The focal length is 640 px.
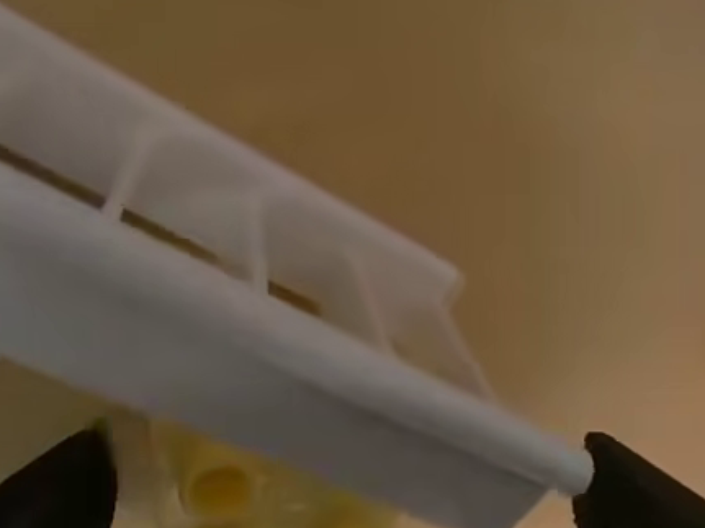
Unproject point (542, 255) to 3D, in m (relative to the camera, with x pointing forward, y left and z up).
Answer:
(0.102, -0.030, 0.001)

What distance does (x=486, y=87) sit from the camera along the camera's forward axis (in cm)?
9.1

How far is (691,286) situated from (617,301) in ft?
0.047

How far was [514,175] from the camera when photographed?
96 millimetres

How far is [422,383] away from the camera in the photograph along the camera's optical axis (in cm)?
5.8

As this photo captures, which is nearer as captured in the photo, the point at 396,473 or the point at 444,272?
the point at 396,473

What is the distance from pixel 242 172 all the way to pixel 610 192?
2.29 inches

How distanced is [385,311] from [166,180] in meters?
0.038

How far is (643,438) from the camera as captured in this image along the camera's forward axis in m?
0.121

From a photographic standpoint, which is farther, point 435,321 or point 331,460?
point 435,321

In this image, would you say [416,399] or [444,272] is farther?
[444,272]

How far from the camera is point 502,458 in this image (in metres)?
0.062

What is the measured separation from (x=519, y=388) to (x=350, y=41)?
0.208 ft

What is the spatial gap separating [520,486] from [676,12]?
72 millimetres

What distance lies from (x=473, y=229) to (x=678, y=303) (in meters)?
0.042

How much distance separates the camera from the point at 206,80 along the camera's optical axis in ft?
0.268

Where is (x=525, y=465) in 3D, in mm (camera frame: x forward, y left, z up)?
(63, -17, -19)

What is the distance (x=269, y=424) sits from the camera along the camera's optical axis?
5.6 cm

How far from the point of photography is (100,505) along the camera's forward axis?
0.094 m

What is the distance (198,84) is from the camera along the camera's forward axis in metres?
0.082

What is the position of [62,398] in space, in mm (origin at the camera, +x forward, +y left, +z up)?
(92, 42, -19)
